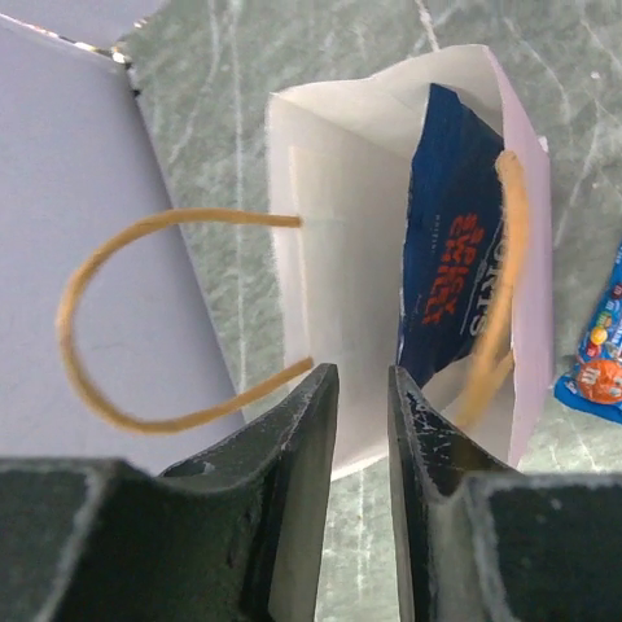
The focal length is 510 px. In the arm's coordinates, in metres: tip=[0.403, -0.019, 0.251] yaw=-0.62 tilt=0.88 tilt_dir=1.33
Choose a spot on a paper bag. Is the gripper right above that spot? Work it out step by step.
Paper bag: at (341, 136)
Spot straight below the gripper: (525, 317)
Gap right in the picture ≈ -0.047 m
Gap up in the picture ≈ 0.088 m
Picture right, in the arm's axes = (cos(yaw), sin(yaw)) = (cos(-0.62), sin(-0.62)) = (0.814, -0.581)
Picture up, in the arm's axes = (-sin(yaw), cos(yaw)) = (0.581, 0.814)
Move = gap right × picture right + gap up × picture up = -0.047 × (0.814, -0.581) + 0.088 × (0.581, 0.814) = (0.013, 0.099) m
New position = tip + move = (0.403, -0.019) + (0.013, 0.099) = (0.416, 0.080) m
Distance to move = √(0.013² + 0.099²) = 0.100 m
Lined up (within 0.02 m)? 0.100 ≥ 0.02, so no
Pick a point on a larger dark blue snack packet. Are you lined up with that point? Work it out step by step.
Larger dark blue snack packet: at (454, 214)
Spot straight below the gripper: (525, 317)
Gap right in the picture ≈ -0.008 m
Gap up in the picture ≈ 0.057 m
Picture right, in the arm's axes = (cos(yaw), sin(yaw)) = (cos(-0.62), sin(-0.62)) = (0.814, -0.581)
Picture up, in the arm's axes = (-sin(yaw), cos(yaw)) = (0.581, 0.814)
Move = gap right × picture right + gap up × picture up = -0.008 × (0.814, -0.581) + 0.057 × (0.581, 0.814) = (0.027, 0.051) m
New position = tip + move = (0.403, -0.019) + (0.027, 0.051) = (0.430, 0.032) m
Distance to move = √(0.027² + 0.051²) = 0.058 m
Lined up (within 0.02 m)? 0.058 ≥ 0.02, so no
